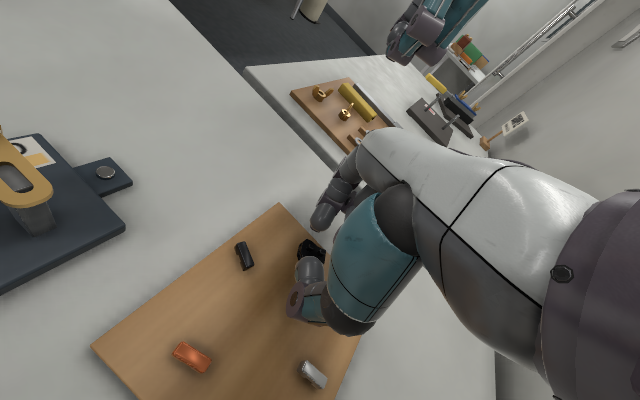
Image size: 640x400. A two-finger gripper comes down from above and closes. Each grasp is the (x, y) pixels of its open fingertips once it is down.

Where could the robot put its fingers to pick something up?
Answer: [[168, 390], [208, 331]]

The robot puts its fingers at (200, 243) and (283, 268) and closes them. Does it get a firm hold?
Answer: No

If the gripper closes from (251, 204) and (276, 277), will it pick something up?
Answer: No

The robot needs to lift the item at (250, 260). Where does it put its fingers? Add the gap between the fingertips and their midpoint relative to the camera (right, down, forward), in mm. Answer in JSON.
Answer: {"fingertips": [[222, 264], [260, 251]], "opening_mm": 30, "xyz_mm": [-56, 42, 181]}

